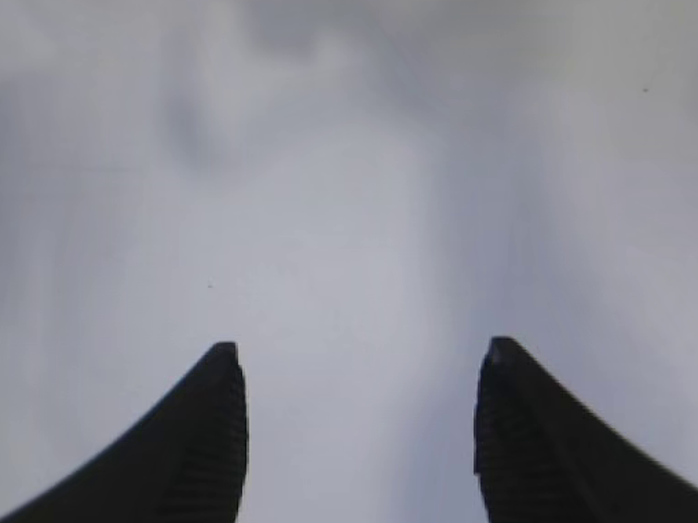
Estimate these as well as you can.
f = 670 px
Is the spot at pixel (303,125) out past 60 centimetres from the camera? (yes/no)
no
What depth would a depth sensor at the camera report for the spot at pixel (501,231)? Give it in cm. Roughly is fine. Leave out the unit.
28
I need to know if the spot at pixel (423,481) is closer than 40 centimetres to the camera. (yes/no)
yes
